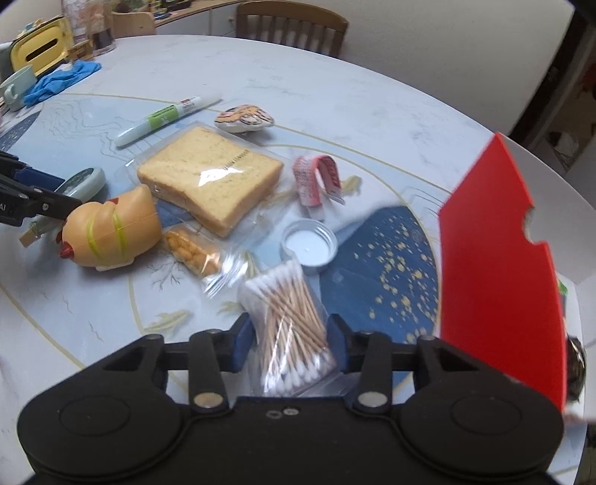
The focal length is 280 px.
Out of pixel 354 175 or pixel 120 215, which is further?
pixel 354 175

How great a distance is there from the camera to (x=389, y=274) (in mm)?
211

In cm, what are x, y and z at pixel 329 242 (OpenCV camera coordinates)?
(2.3, 0.0, 20.5)

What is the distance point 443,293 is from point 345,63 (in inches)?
18.48

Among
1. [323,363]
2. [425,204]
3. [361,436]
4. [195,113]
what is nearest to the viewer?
[361,436]

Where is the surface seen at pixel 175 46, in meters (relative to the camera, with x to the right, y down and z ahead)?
(-0.255, -0.419, 0.439)

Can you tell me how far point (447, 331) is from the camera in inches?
7.13

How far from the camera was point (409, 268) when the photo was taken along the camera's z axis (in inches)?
8.52

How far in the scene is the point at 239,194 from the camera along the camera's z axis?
201mm

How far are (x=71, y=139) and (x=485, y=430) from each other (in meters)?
0.425

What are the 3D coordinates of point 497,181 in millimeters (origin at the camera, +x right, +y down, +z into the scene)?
(148, -47, 165)

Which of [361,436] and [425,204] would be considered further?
[425,204]

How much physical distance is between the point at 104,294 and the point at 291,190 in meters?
0.174

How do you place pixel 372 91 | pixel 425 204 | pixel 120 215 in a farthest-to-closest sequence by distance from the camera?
pixel 372 91, pixel 425 204, pixel 120 215

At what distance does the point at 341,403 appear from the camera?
5.5 cm

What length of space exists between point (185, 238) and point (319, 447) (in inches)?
6.45

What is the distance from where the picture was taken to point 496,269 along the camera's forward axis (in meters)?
0.145

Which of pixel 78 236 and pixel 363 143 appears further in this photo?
pixel 363 143

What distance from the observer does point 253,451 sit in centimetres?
4.0

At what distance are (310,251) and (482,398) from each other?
15.9cm

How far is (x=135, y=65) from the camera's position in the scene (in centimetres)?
37.9

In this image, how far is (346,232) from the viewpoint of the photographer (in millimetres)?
226

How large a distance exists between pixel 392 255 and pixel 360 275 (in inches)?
1.47
